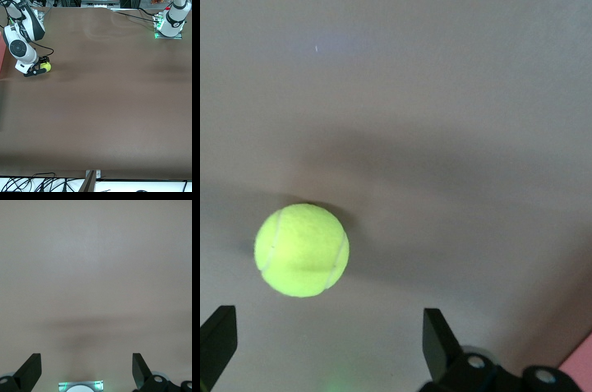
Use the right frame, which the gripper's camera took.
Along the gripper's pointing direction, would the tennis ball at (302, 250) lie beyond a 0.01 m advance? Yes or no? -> yes
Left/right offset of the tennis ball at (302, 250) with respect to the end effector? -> 0.7 in to the left
